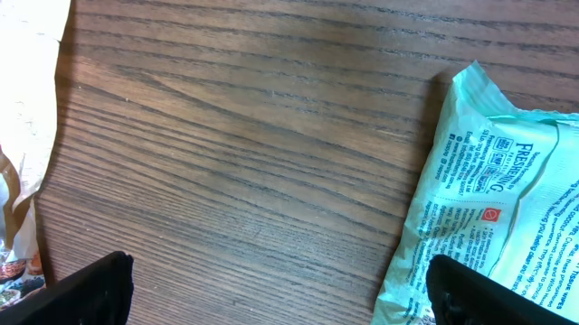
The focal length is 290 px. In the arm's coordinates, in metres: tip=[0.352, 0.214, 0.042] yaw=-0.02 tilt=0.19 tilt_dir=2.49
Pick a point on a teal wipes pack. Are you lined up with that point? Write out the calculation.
Teal wipes pack: at (493, 217)
Spot straight below the gripper: (302, 202)
Error right in the picture ~ 0.069 m
Error up in the picture ~ 0.013 m, after correcting for the viewing angle (in raw pixels, the point is below the landing spot)
Picture right, in the arm's axes = (cos(yaw), sin(yaw)) = (cos(-0.02), sin(-0.02)) = (1.000, -0.020)
Picture up, in the arm's axes = (-sin(yaw), cos(yaw)) = (0.020, 1.000)
Move = error right * picture right + error up * picture up = 0.069 * (1.000, -0.020) + 0.013 * (0.020, 1.000) = (0.069, 0.012) m
Goal = tip + move = (0.352, 0.214) + (0.069, 0.012) = (0.421, 0.226) m
Length of the move = sqrt(0.069**2 + 0.012**2) = 0.070 m
Lined up (within 0.02 m)? 0.070 >= 0.02, so no
